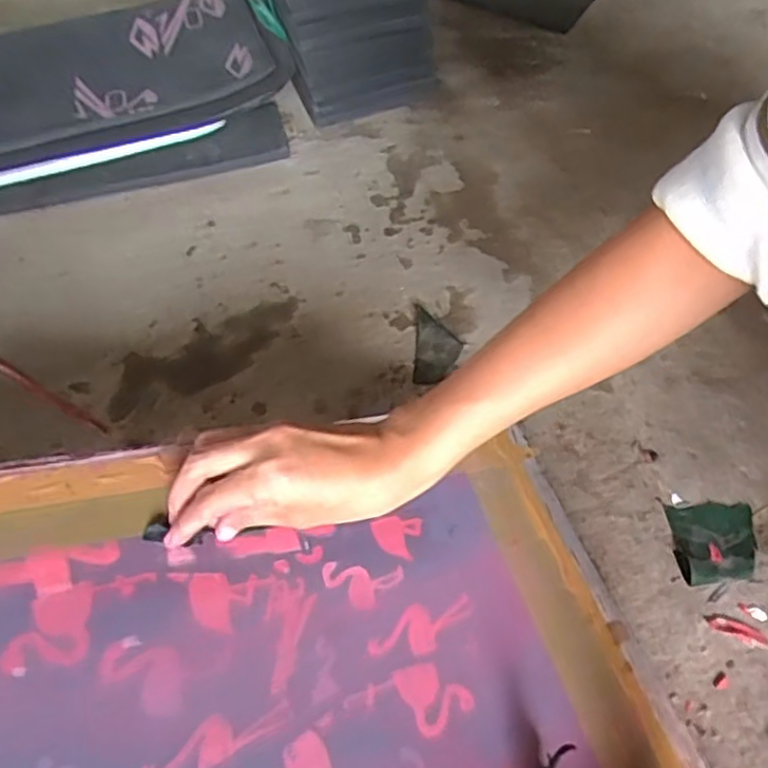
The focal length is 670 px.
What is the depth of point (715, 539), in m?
0.484
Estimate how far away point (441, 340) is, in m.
0.598
